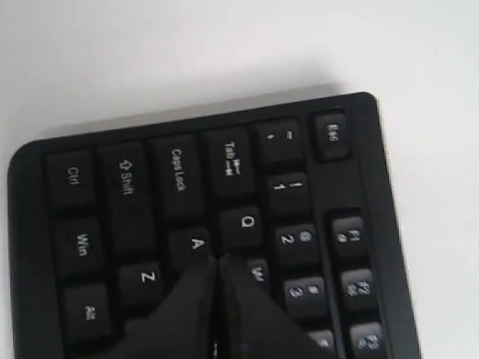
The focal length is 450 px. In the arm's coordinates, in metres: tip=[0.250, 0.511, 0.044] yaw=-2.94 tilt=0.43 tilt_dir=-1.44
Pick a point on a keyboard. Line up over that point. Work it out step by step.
Keyboard: at (280, 186)
Spot straight below the gripper: (207, 280)
Offset right in the picture ≈ 0.026 m
Offset up in the picture ≈ 0.036 m
Picture right, in the arm's axes = (cos(yaw), sin(yaw)) = (cos(-2.94), sin(-2.94)) = (-0.980, -0.200)
Picture up, in the arm's axes = (-sin(yaw), cos(yaw)) = (0.200, -0.980)
Move = offset right · picture right + offset up · picture up = 0.026 · (-0.980, -0.200) + 0.036 · (0.200, -0.980) = (-0.018, -0.040) m
New position = tip + move = (0.250, 0.511) + (-0.018, -0.040) = (0.232, 0.471) m
Length of the move = √((-0.018)² + (-0.040)²) = 0.044 m
Lined up to begin with (within 0.02 m)? 0.044 ≥ 0.02, so no
